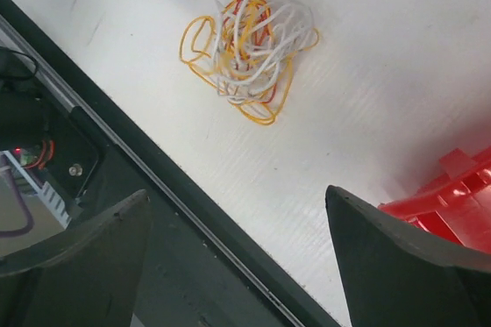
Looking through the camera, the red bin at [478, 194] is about 0.165 metres away.
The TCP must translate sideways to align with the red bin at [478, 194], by 0.117 metres right.
